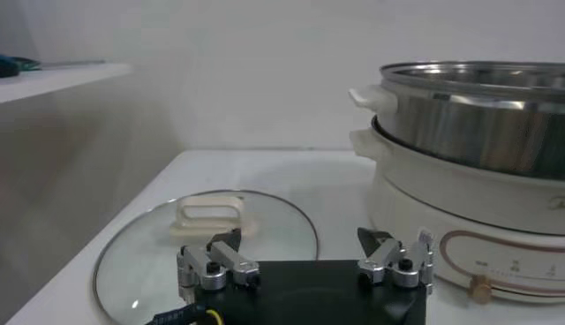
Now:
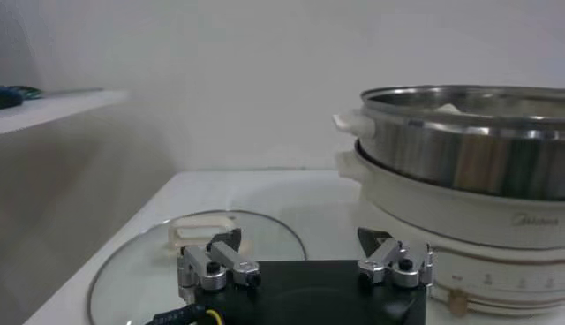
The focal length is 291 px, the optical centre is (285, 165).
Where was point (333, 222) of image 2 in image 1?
[344, 204]
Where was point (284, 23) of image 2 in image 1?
out of view
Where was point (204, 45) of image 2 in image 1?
[210, 16]
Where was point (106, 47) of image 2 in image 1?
[106, 17]
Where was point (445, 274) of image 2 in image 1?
[468, 259]
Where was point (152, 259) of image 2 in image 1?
[158, 238]
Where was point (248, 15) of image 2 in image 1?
out of view
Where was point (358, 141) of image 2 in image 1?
[376, 119]
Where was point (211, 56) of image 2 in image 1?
[217, 28]
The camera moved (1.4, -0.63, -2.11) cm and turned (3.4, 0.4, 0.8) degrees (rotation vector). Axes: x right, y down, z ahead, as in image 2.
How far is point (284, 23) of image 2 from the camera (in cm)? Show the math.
Match in image 1: out of view, so can't triangulate
Estimated depth ≈ 62.6 cm
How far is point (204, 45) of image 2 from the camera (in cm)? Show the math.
Match in image 1: (210, 16)
Lens distortion: small
Without the rotation = (210, 16) rotated by (-3.4, -0.4, -0.8) degrees = (208, 38)
Disparity in y = 38 - 45 = -7 px, too small to triangulate
Estimated depth ≈ 64.6 cm
